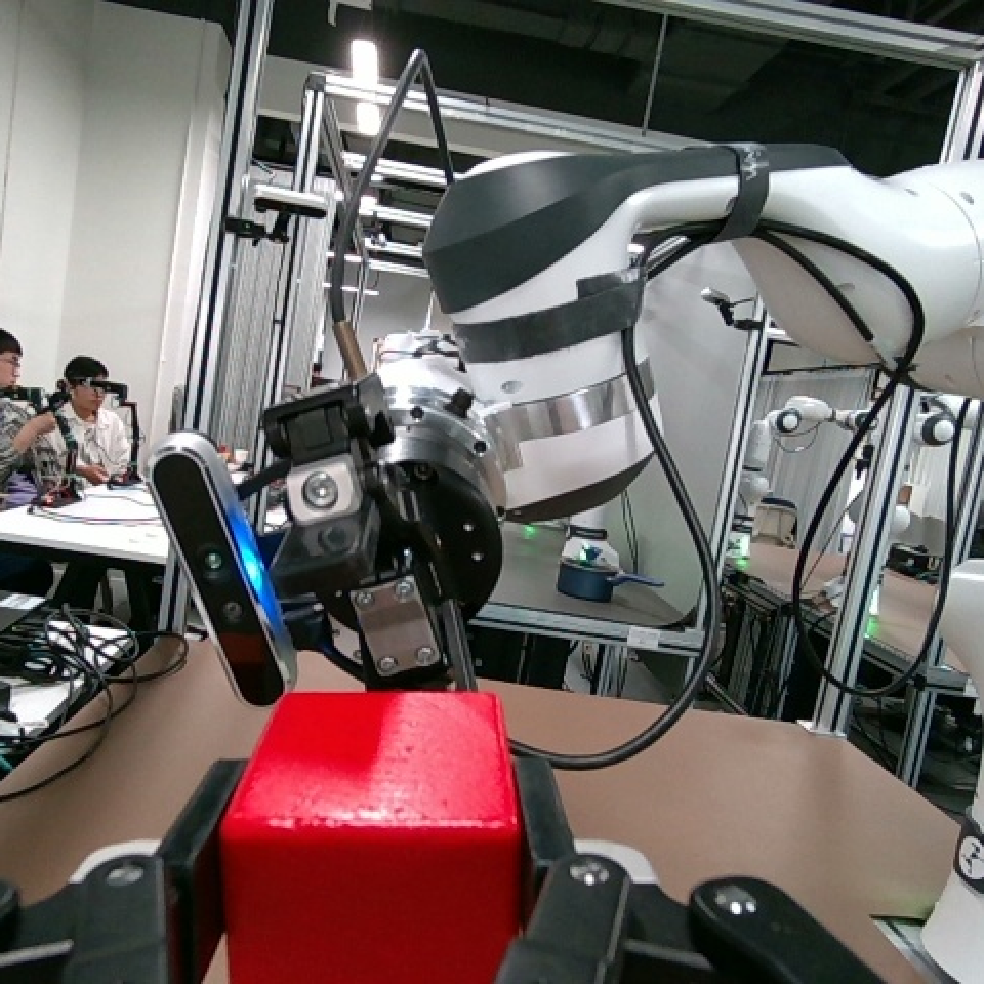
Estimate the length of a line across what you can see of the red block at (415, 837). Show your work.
True span ≈ 4.7 cm
Endpoints: (220, 837), (523, 837)
Span in pixels = 523 − 220 = 303 px
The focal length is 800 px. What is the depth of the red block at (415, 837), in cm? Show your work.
Distance from the camera = focal length × true span ÷ span in pixels = 800 × 4.7 ÷ 303 = 12.4 cm
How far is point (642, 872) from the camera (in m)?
0.123
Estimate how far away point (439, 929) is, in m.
0.122
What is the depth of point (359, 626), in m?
0.314
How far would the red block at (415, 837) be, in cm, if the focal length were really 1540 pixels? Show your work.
Distance from the camera = focal length × true span ÷ span in pixels = 1540 × 4.7 ÷ 303 = 23.9 cm
